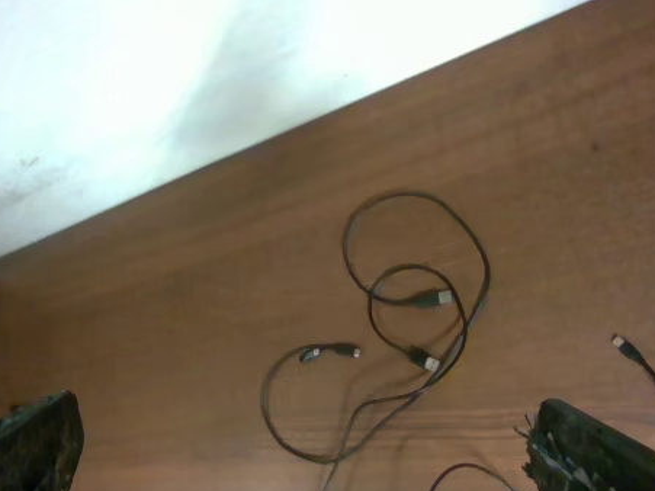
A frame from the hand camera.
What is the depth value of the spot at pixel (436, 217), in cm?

It's about 53 centimetres away.

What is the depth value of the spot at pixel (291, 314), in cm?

It's about 60 centimetres away.

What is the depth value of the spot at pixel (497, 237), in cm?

It's about 50 centimetres away.

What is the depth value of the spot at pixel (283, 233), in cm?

It's about 63 centimetres away.

